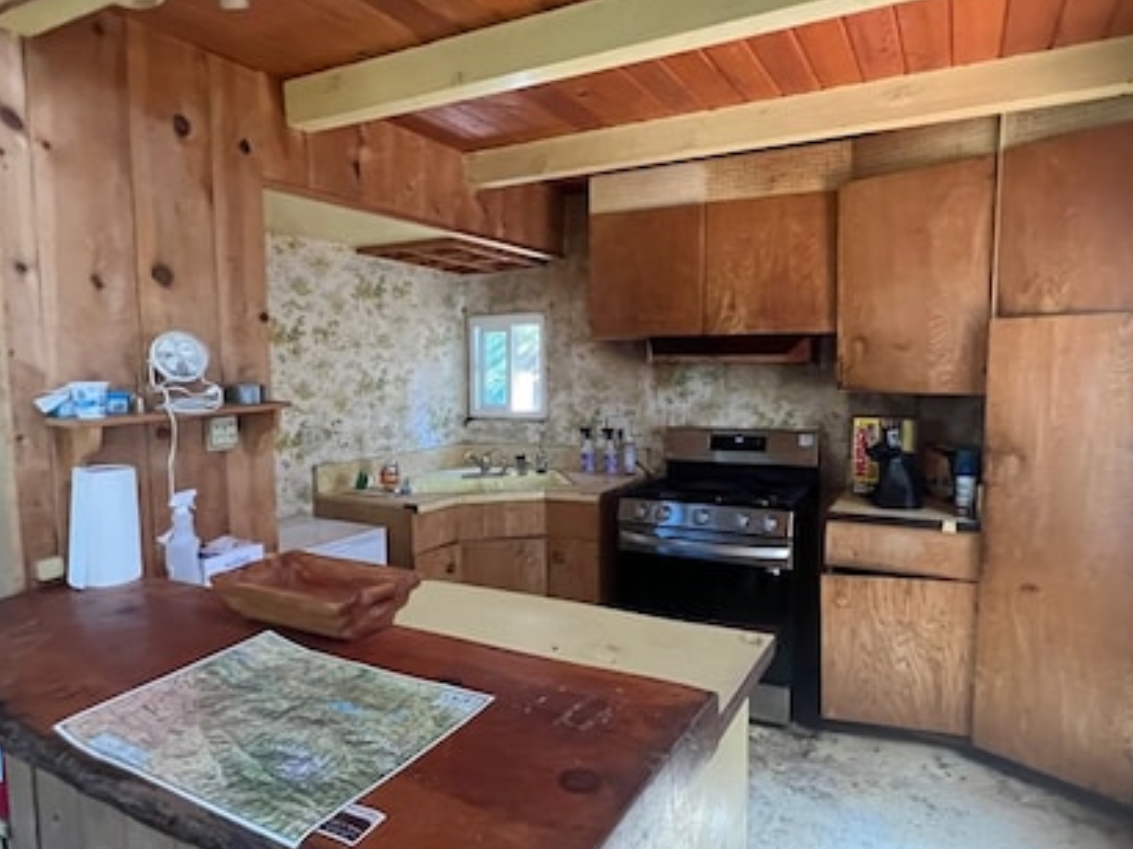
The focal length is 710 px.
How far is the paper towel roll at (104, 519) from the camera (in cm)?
155.3
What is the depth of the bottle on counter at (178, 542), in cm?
172.3
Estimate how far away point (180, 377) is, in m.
1.786
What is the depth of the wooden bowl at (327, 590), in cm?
128.7
